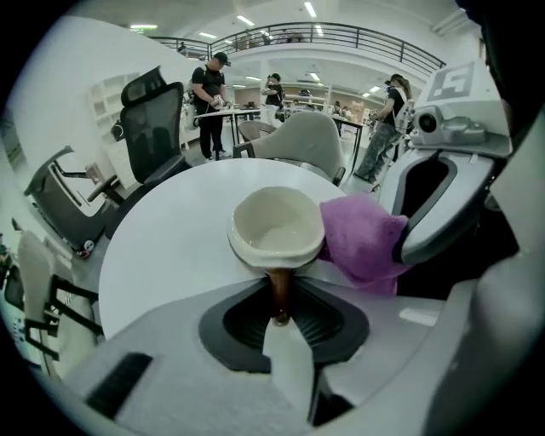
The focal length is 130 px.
How far does the point at (192, 120) lie from the point of view of this shot (cm)? 152
